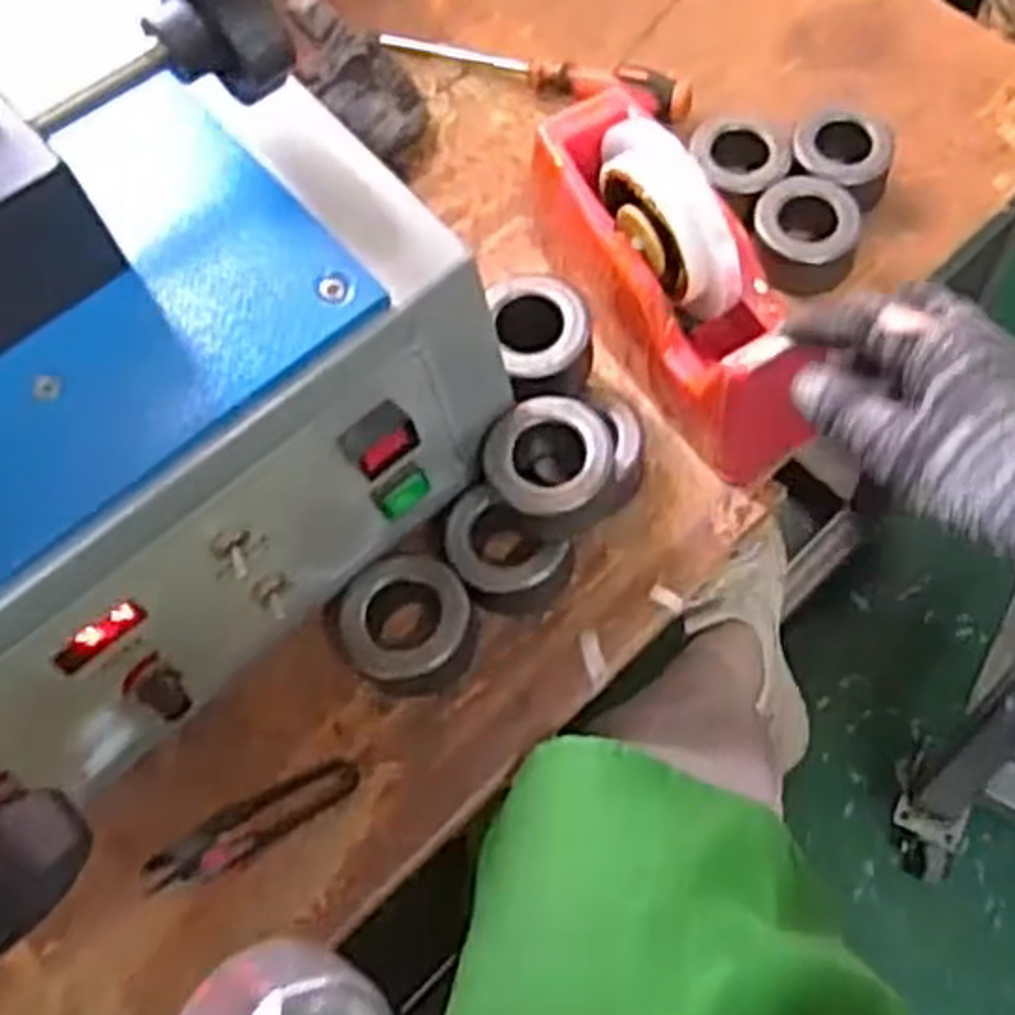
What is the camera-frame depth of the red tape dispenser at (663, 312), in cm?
60.0
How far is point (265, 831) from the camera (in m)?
0.519
